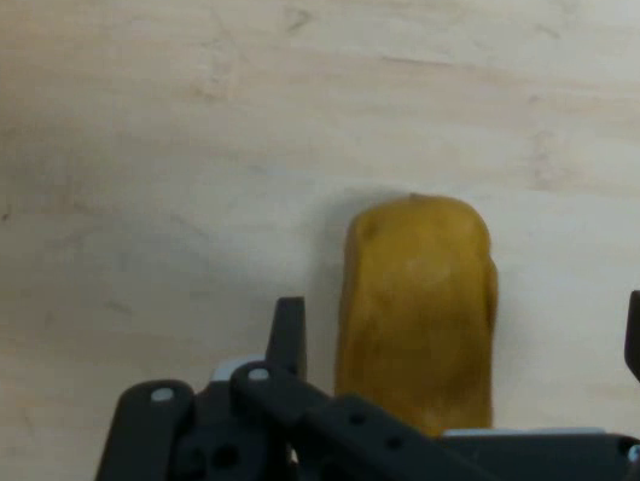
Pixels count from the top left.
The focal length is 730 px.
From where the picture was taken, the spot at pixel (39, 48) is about 28 cm away.
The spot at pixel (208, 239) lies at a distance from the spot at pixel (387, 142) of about 8 cm.
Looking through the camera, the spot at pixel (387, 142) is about 28 cm away.
